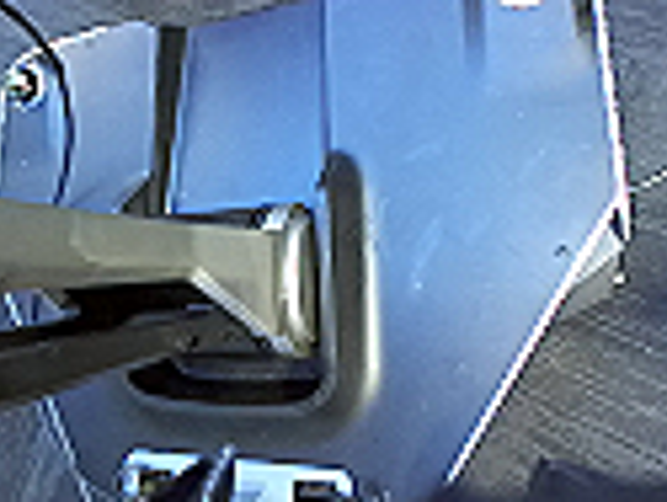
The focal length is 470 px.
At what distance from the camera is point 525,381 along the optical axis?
0.652 meters

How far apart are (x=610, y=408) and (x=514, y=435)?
4.95 inches

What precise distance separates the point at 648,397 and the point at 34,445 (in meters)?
1.043

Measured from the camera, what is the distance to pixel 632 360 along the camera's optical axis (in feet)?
2.057

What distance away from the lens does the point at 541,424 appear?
65.1 cm

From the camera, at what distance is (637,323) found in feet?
2.054

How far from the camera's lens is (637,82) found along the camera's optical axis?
62.8 centimetres

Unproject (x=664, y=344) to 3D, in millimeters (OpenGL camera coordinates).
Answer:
(421, -119, -619)

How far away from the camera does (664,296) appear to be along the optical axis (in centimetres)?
62.0

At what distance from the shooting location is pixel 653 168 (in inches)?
24.58

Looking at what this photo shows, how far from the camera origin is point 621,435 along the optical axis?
0.629 m

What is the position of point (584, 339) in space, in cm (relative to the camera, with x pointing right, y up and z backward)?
(33.2, -11.7, -63.9)

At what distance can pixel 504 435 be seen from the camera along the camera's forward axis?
2.174ft

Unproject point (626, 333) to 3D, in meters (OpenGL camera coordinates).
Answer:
(0.380, -0.108, -0.629)
